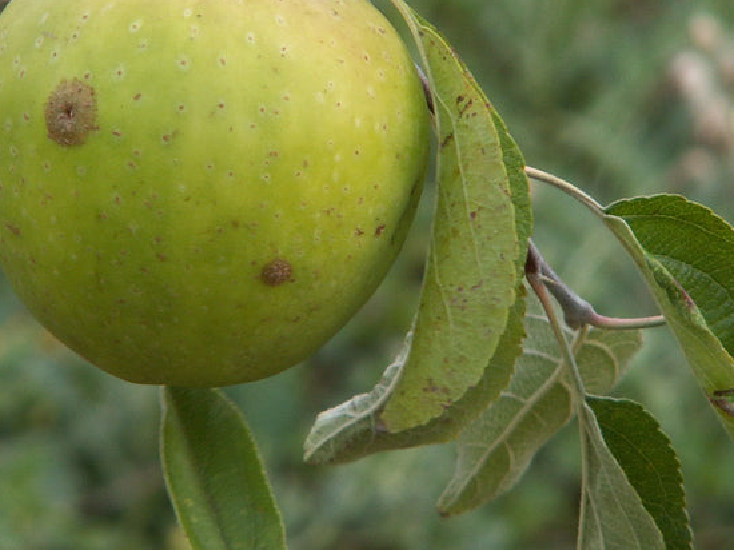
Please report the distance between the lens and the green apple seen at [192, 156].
around 0.301m
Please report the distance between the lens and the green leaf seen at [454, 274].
around 0.292m
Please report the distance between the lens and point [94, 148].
around 0.304m
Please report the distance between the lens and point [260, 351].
around 0.318m
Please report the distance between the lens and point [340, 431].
around 0.322m
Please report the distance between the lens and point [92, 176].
around 0.304m
